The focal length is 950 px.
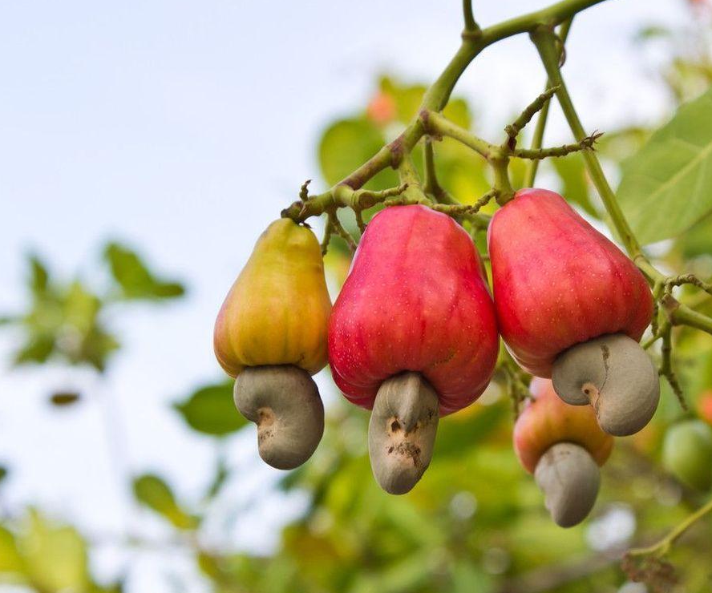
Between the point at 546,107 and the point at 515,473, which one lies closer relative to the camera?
the point at 546,107

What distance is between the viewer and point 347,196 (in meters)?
1.03

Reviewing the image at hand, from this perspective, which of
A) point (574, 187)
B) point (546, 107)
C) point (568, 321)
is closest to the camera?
point (568, 321)

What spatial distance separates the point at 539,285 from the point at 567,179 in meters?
1.20

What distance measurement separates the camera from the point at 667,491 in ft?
9.20

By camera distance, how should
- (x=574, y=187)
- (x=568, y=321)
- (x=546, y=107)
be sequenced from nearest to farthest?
(x=568, y=321), (x=546, y=107), (x=574, y=187)

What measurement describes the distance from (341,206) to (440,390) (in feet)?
0.83

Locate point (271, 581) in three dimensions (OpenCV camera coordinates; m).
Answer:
(-0.27, 0.91, 3.05)

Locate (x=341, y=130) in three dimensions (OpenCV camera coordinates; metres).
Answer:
(-0.03, -0.37, 2.13)

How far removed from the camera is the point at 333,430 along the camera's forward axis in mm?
3320

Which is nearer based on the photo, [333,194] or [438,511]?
[333,194]

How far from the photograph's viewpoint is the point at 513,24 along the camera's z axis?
3.85 ft

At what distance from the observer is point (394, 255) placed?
0.95 meters

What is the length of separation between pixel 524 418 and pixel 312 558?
5.98ft

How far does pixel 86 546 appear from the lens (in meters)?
2.91

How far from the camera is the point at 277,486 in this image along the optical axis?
9.58 feet

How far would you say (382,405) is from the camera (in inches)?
36.4

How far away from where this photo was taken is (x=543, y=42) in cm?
117

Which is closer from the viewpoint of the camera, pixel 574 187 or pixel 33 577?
pixel 574 187

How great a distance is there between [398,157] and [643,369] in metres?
0.37

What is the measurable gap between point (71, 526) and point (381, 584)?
971 millimetres

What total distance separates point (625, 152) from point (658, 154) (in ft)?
5.38

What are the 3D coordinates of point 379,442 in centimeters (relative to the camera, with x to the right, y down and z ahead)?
(2, 14, 92)
